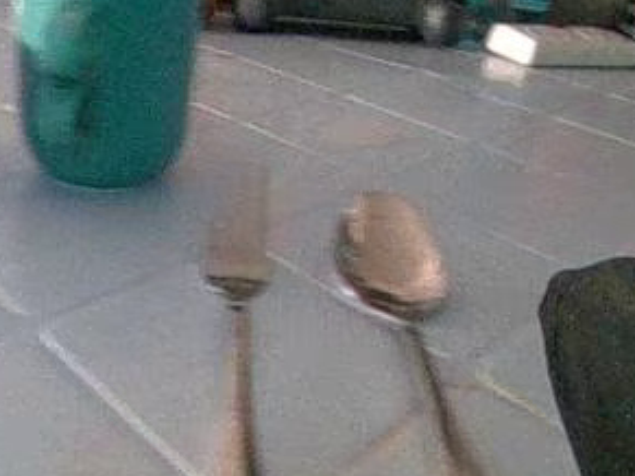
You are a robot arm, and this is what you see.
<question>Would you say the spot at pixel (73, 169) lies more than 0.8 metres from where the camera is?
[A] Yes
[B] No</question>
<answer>[B] No</answer>
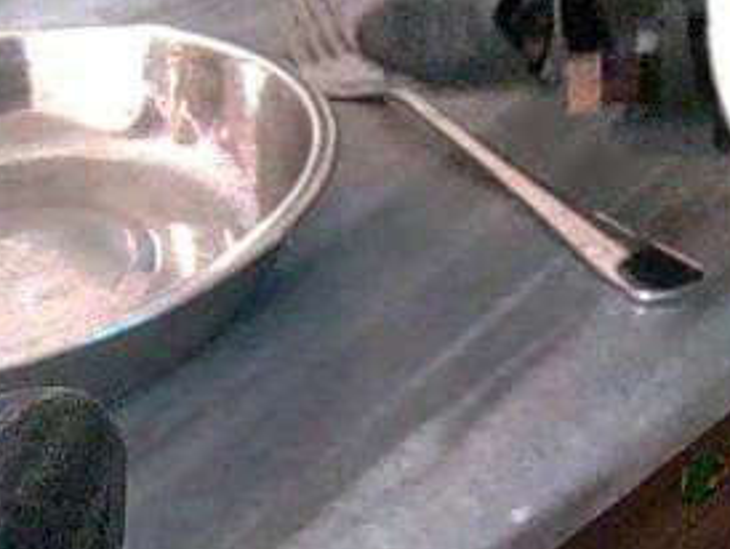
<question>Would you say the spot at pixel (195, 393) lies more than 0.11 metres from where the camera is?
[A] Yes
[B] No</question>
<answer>[A] Yes</answer>
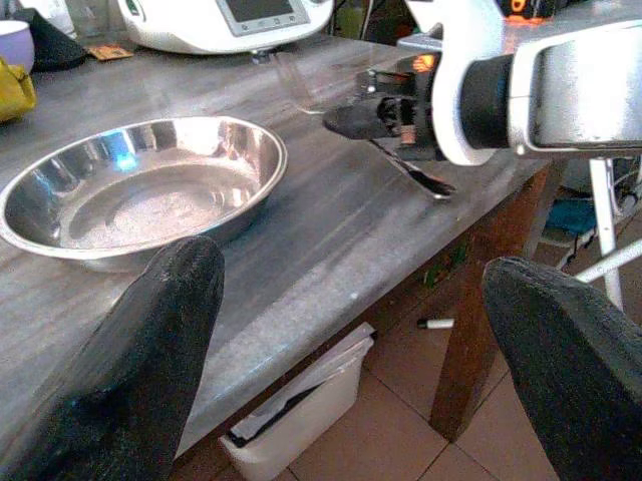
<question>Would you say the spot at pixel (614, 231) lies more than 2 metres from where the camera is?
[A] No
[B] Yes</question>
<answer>[A] No</answer>
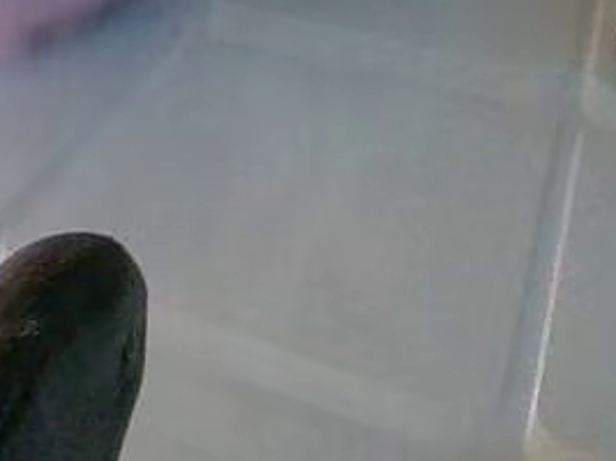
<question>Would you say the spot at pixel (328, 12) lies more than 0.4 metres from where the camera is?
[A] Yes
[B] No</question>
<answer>[B] No</answer>
